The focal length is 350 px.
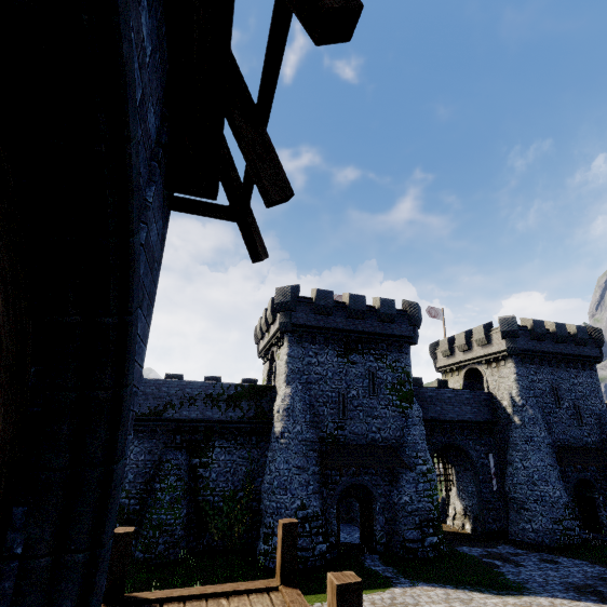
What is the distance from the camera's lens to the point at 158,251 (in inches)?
127

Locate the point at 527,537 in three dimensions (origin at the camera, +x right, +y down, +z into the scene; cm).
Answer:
(1639, 1718, 2424)

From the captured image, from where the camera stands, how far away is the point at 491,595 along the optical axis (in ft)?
49.6

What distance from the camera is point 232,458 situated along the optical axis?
76.6 feet

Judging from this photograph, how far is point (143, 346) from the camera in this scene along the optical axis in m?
3.00

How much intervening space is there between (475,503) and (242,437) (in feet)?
66.2

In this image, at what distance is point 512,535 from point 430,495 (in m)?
9.65

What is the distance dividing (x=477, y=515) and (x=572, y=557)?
22.7ft

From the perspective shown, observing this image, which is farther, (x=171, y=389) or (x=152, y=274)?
(x=171, y=389)

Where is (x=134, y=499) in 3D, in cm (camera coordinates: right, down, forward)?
(-1040, 1214, 2111)

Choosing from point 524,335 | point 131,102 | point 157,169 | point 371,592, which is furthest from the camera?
point 524,335

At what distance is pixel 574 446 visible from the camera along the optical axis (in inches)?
1081

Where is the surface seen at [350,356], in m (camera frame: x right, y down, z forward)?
(3.42, 3.97, 24.90)

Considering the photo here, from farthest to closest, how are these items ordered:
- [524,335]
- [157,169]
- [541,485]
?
[524,335] → [541,485] → [157,169]

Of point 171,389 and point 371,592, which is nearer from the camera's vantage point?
point 371,592

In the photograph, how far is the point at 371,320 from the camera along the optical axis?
25846mm

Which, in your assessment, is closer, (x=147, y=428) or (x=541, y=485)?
(x=147, y=428)

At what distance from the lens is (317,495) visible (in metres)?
20.7

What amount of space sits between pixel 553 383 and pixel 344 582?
3319cm

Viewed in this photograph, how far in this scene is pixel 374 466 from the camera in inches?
855

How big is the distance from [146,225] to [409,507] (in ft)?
81.7

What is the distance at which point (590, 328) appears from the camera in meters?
32.2

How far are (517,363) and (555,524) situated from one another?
39.0 feet
